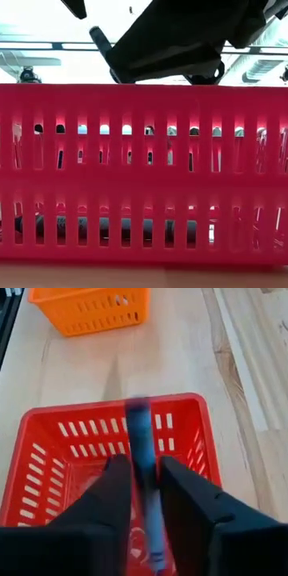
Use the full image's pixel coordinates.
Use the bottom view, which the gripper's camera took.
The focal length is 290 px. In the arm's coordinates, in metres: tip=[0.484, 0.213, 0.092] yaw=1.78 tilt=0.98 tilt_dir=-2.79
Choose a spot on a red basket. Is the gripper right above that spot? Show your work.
Red basket: at (46, 448)
Where the gripper would land: (148, 466)
Gap right in the picture ≈ -0.075 m
Gap up in the picture ≈ 0.047 m
Picture right, in the arm's axes = (cos(yaw), sin(yaw)) = (cos(1.78), sin(1.78)) = (-0.208, 0.978)
Picture up, in the arm's axes = (-sin(yaw), cos(yaw)) = (-0.978, -0.208)
Move = gap right * picture right + gap up * picture up = -0.075 * (-0.208, 0.978) + 0.047 * (-0.978, -0.208) = (-0.030, -0.083) m
New position = tip + move = (0.484, 0.213) + (-0.030, -0.083) = (0.454, 0.130) m
Distance to move = sqrt((-0.030)^2 + (-0.083)^2) = 0.088 m
Lined up (within 0.02 m)? 0.088 >= 0.02, so no
